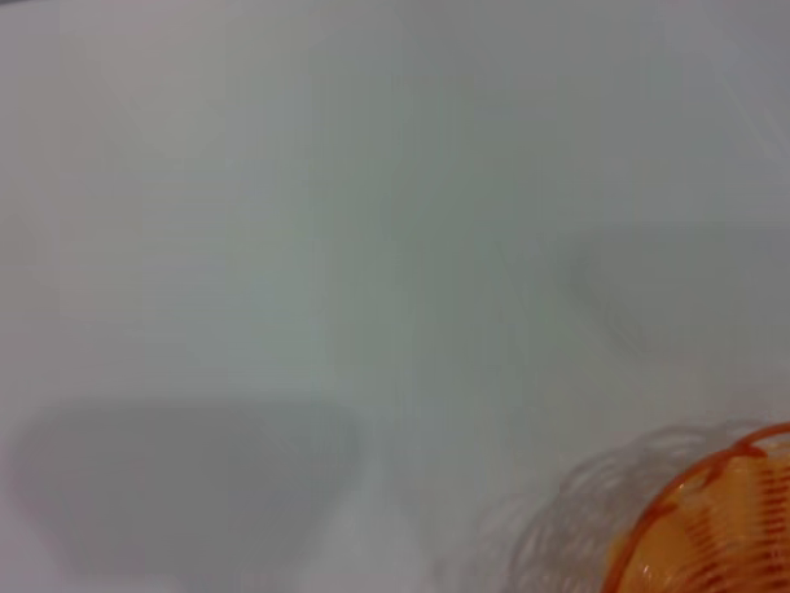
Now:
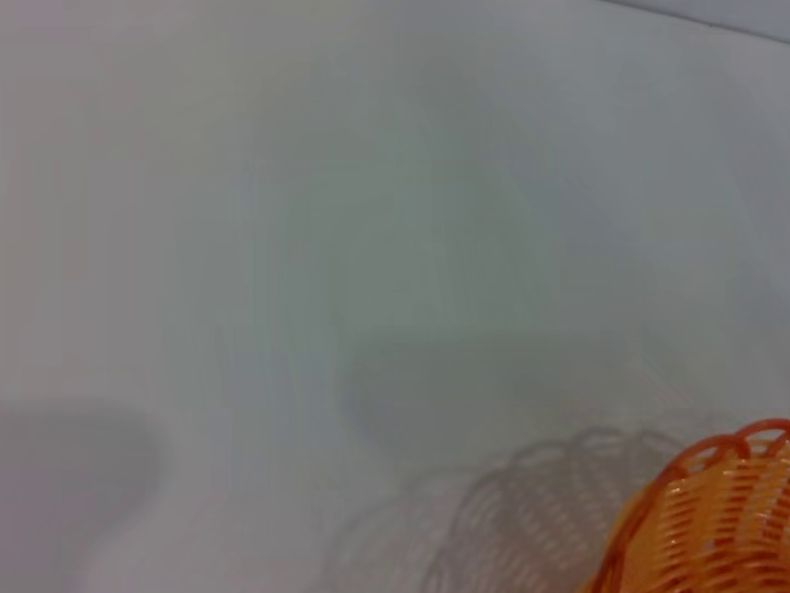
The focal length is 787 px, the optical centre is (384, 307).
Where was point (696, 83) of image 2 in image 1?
out of view
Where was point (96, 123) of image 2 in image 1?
[512, 137]
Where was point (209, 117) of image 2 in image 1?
[580, 107]
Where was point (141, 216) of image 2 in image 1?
[563, 197]
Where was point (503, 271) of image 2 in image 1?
out of view
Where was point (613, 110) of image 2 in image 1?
out of view
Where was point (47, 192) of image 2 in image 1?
[501, 196]
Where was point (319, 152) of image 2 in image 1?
[666, 108]
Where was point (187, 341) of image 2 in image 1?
[623, 279]
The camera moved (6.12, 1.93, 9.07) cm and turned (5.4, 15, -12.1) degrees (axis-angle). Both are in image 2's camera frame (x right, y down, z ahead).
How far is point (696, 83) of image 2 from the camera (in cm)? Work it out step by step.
In image 1: out of view, so can't triangulate
Depth by eye ≈ 42.7 cm
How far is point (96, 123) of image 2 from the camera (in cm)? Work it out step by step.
In image 1: (512, 137)
Lens distortion: small
Without the rotation = (512, 137) rotated by (-5.4, -15, 12.1) degrees = (330, 223)
Parallax in x = 330 - 96 = 234 px
Pixels from centre = 330 - 384 = -54 px
Depth = (focal length × move right - pixels from centre × move ahead) / parallax = (787 × 6.12 - (-54) × 9.07) / 234 = (4816.44 - (-489.78)) / 234 = 5306.22 / 234 = 22.7 cm
